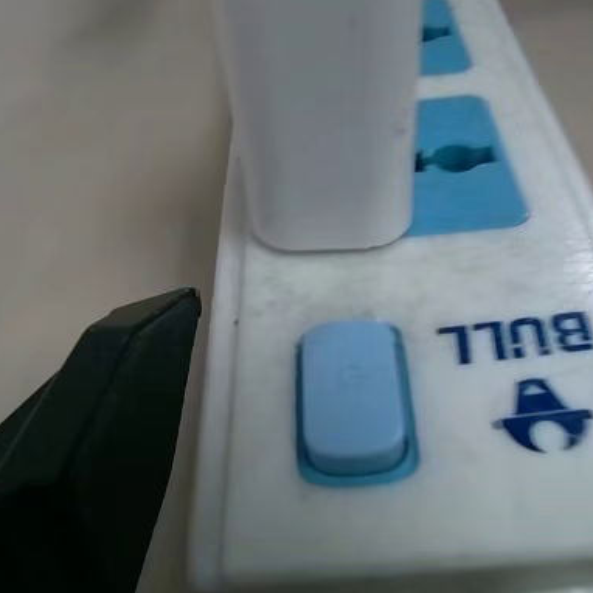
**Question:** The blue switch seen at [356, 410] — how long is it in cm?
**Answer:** 1.9 cm

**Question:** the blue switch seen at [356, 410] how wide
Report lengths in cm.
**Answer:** 1.2 cm

